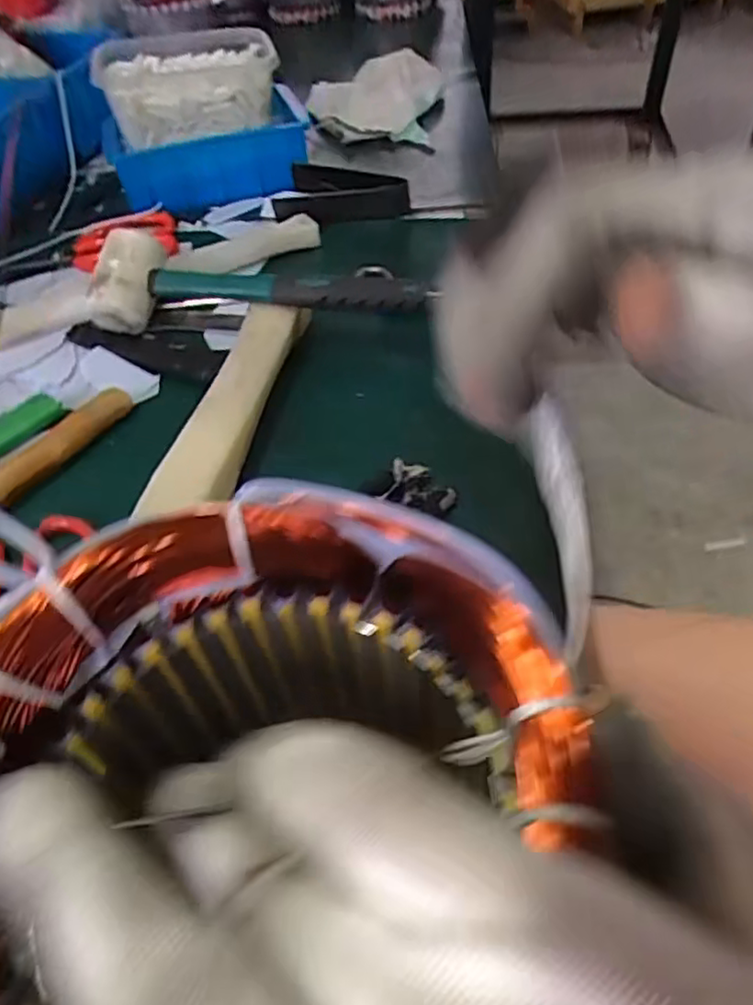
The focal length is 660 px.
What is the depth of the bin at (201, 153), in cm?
64.8
